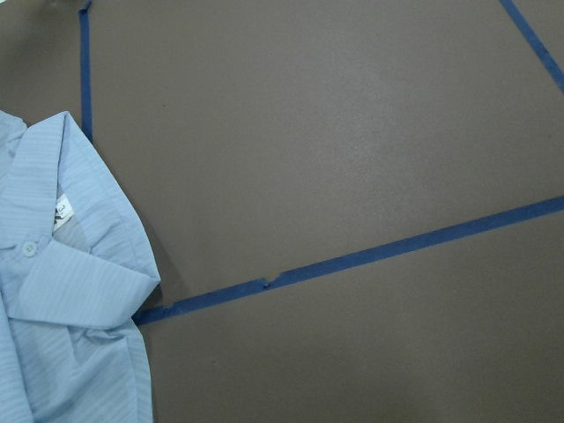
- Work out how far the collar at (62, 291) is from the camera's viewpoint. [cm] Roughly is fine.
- approx. 30 cm
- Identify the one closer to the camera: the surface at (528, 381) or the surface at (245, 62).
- the surface at (528, 381)
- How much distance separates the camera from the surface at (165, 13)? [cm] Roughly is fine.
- approx. 42 cm
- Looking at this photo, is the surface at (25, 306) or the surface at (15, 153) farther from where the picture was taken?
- the surface at (15, 153)
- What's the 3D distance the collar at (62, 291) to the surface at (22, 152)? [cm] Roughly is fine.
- approx. 15 cm
